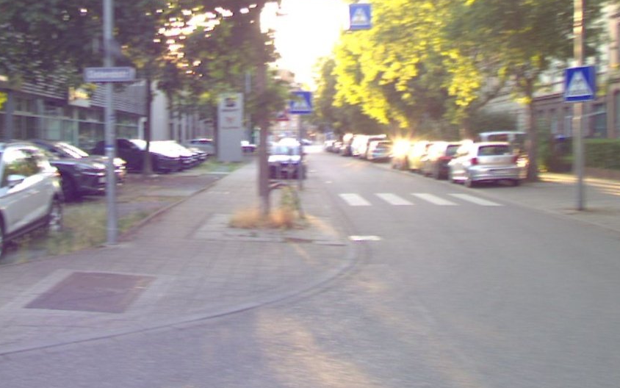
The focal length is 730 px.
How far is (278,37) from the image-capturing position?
1373 centimetres

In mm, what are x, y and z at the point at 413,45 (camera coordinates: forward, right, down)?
(34783, 4685, -6668)

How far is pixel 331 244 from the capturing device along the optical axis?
39.6ft

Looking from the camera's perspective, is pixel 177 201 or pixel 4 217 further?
pixel 177 201

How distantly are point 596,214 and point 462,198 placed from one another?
5.17m

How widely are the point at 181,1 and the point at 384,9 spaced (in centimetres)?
2278

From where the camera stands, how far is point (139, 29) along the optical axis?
11.7 metres

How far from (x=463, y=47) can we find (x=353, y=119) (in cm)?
4665

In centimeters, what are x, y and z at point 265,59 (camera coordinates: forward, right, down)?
(1351, -83, -241)

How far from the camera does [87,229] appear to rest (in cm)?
1146

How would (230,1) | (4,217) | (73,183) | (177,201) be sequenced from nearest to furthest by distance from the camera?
1. (4,217)
2. (230,1)
3. (73,183)
4. (177,201)

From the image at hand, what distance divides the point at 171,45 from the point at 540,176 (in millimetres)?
17575

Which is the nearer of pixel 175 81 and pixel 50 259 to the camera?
pixel 50 259

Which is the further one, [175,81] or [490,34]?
[490,34]

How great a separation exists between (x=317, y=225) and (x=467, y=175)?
12.5 meters

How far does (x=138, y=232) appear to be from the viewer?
1239 centimetres

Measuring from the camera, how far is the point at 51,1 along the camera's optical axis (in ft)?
36.2

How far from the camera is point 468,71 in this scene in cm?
3198

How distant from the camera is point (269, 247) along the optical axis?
36.8ft

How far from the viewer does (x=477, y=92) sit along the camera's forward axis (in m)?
37.1

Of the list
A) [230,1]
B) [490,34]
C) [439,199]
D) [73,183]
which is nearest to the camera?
[230,1]

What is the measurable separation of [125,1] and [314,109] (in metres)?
12.5

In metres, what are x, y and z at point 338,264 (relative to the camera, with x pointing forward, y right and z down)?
(9.94, 0.34, 0.90)
